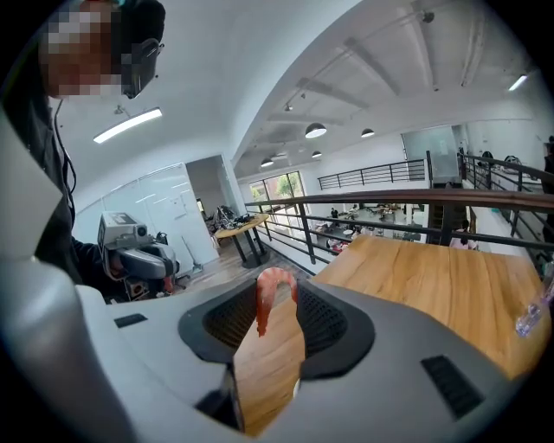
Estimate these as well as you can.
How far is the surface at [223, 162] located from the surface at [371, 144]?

5.31 m.

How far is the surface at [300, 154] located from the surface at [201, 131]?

4.45 m.

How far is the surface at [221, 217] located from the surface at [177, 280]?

1.68 m.

